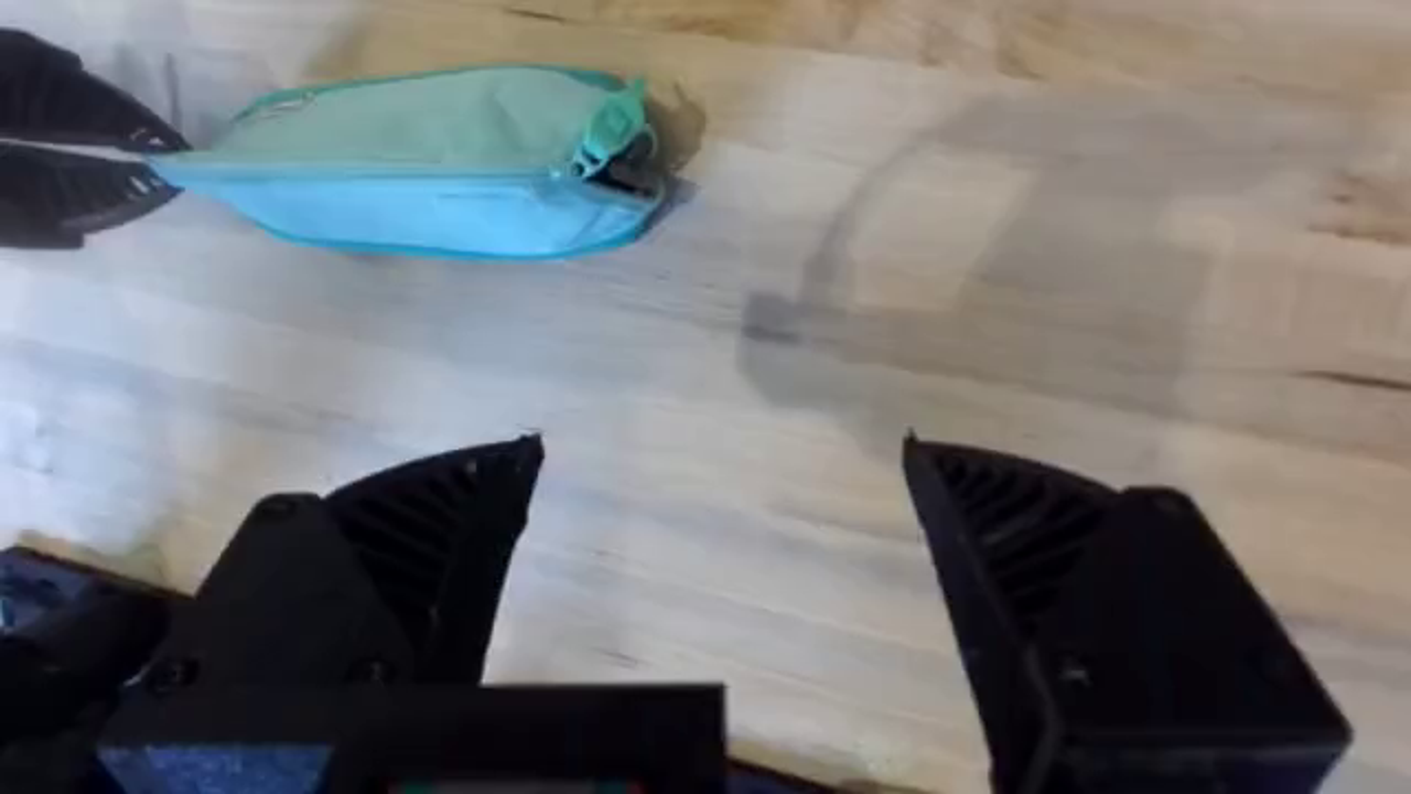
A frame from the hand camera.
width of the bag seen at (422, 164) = 82 millimeters
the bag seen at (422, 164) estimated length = 220 millimeters
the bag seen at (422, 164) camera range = 323 millimeters
